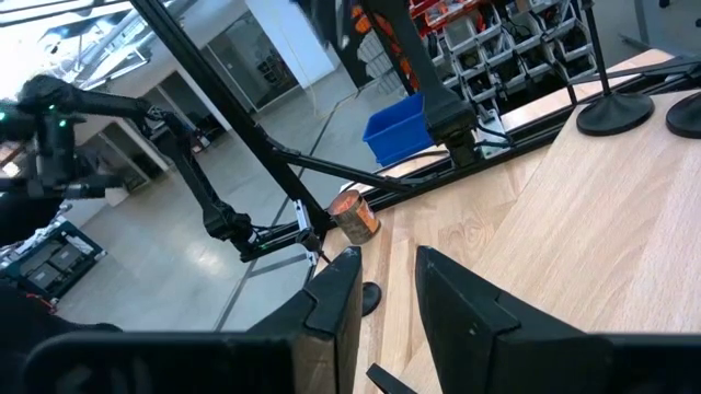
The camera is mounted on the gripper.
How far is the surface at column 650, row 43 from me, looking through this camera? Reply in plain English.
From the look of it, the surface at column 650, row 43 is 2.10 metres from the camera.
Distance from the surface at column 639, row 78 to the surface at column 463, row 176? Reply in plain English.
Straight-line distance, the surface at column 463, row 176 to the surface at column 639, row 78: 0.34 metres.
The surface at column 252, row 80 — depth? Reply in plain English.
The surface at column 252, row 80 appears at a camera distance of 5.74 metres.
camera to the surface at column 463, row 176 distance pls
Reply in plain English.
From the lens, the surface at column 463, row 176 is about 0.72 metres away.
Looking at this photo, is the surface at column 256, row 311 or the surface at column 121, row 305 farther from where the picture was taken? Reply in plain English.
Of the surface at column 256, row 311 and the surface at column 121, row 305, the more remote from the camera is the surface at column 121, row 305.
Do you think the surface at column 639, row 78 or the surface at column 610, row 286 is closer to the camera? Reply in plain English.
The surface at column 639, row 78 and the surface at column 610, row 286 differ in depth, and the closer of them is the surface at column 610, row 286.
